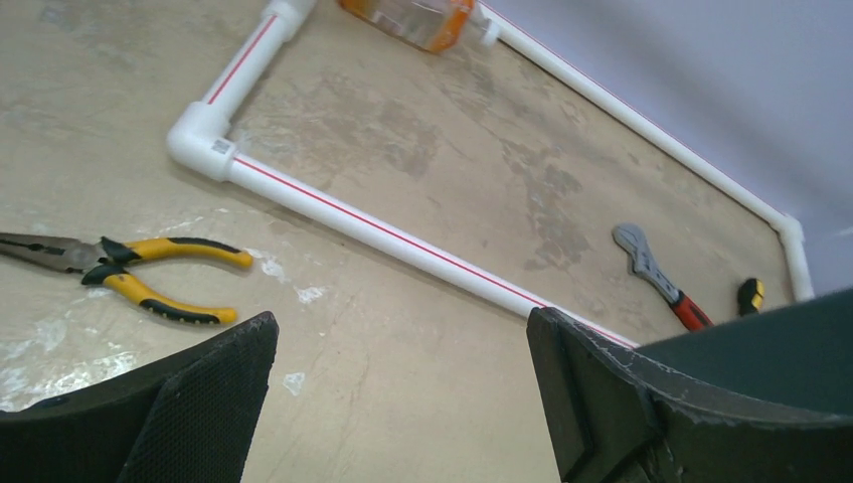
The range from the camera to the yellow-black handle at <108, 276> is 29 cm.
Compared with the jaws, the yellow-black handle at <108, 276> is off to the left.
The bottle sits 43 cm from the gripper's fingertips.
